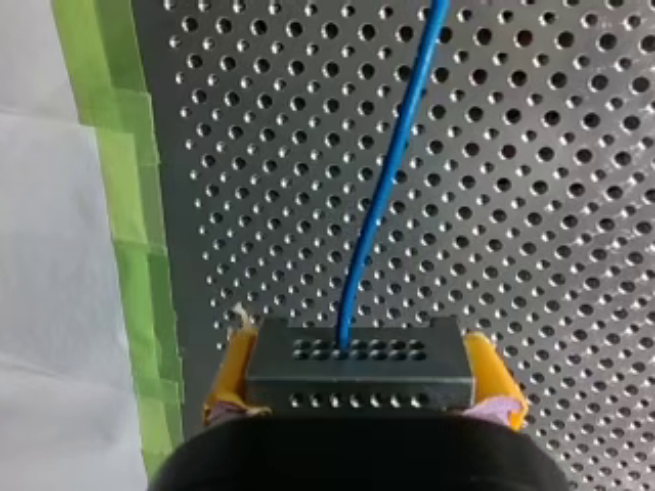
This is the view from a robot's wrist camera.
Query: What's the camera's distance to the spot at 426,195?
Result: 36.8 cm.
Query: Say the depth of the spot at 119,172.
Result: 41.1 cm.
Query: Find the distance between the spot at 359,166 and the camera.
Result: 36.9 cm.
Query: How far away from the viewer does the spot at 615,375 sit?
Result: 40.3 cm.
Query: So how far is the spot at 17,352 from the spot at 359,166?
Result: 36.1 cm.
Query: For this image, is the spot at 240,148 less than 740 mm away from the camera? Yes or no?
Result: Yes.
